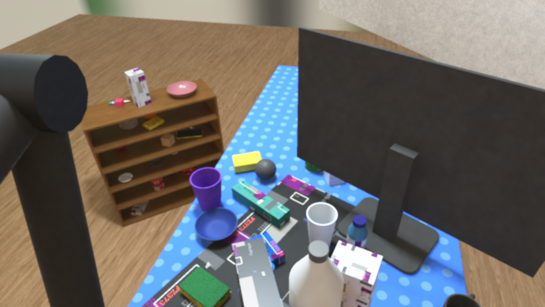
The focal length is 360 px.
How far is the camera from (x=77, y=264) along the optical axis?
0.470 meters

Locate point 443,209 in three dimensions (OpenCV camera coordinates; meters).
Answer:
(0.373, 0.122, 0.794)

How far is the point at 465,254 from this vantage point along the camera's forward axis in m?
2.002

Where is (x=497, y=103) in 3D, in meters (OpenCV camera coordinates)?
(0.381, -0.084, 0.617)

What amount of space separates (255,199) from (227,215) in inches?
3.43

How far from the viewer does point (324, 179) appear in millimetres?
1128

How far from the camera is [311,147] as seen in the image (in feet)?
3.262

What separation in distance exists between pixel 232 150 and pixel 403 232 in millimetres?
616

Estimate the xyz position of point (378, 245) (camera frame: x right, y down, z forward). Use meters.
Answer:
(0.264, 0.230, 0.911)

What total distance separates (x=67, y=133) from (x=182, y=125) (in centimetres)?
166.2

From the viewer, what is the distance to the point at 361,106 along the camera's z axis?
815mm

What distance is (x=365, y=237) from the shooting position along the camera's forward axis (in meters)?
0.845

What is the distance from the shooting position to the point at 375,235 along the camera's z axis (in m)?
0.937

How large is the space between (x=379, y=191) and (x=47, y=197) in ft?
2.324

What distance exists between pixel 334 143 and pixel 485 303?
1437mm

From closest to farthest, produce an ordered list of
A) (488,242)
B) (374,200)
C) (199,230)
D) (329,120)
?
(488,242) < (329,120) < (199,230) < (374,200)

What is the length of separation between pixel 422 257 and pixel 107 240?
1.866 meters

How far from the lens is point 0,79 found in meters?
0.364

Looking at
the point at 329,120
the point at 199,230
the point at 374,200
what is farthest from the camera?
the point at 374,200

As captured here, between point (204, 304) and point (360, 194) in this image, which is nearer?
point (204, 304)

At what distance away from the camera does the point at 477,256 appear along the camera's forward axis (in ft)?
6.531

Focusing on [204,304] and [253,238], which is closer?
[204,304]
